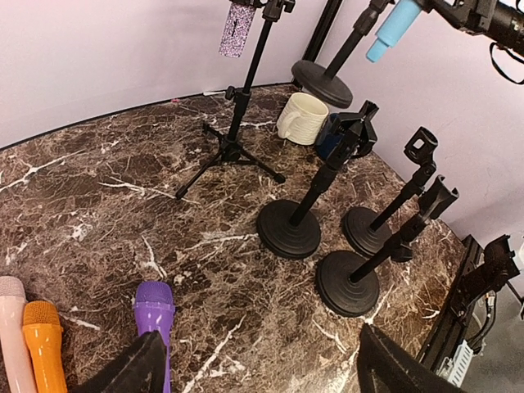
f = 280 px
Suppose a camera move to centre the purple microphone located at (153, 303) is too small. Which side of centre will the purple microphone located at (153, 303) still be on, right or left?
left

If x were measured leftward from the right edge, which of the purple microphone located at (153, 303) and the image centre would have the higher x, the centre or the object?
the object

